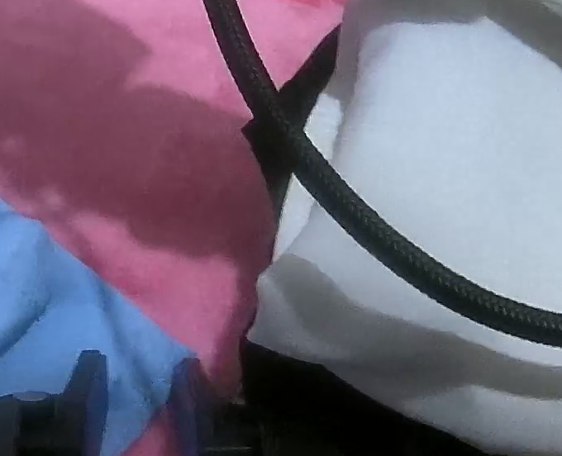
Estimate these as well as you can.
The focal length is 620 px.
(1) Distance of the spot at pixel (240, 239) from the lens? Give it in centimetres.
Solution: The range from the camera to the spot at pixel (240, 239) is 20.1 cm.
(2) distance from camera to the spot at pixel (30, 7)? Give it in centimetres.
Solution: Looking through the camera, the spot at pixel (30, 7) is about 24.2 cm away.
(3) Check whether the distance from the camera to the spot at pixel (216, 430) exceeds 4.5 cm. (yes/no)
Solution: Yes.
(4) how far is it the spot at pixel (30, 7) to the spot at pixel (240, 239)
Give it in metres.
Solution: distance from the spot at pixel (30, 7) to the spot at pixel (240, 239) is roughly 0.146 m
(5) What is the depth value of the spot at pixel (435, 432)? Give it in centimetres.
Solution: Seen from the camera, the spot at pixel (435, 432) lies at a depth of 8.7 cm.
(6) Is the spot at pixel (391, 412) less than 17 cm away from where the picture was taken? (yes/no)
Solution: Yes.
